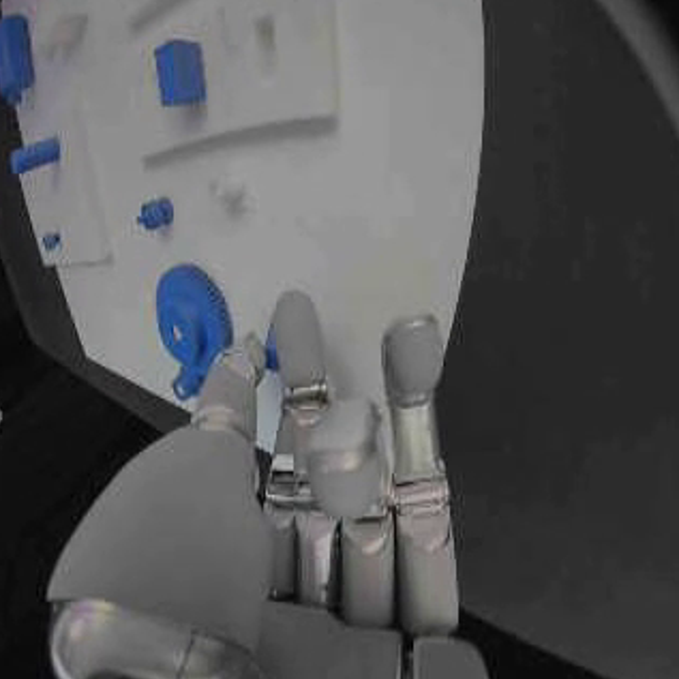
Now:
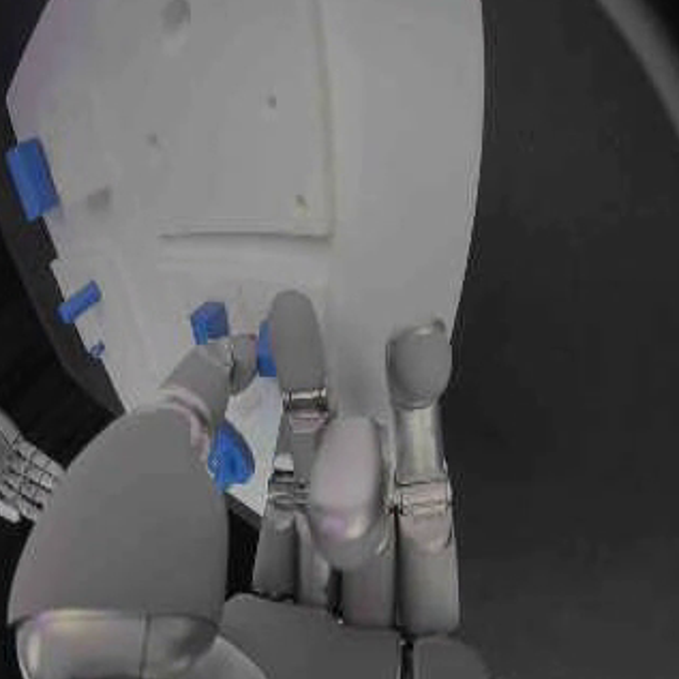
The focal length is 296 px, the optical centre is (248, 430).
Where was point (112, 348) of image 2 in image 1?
[67, 245]
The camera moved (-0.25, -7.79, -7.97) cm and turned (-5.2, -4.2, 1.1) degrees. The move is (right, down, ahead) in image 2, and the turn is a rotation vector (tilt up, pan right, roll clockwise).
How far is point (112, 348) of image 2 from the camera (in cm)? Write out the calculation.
In image 1: (67, 245)
Lens distortion: too large to triangulate
Estimated depth ≈ 29.3 cm
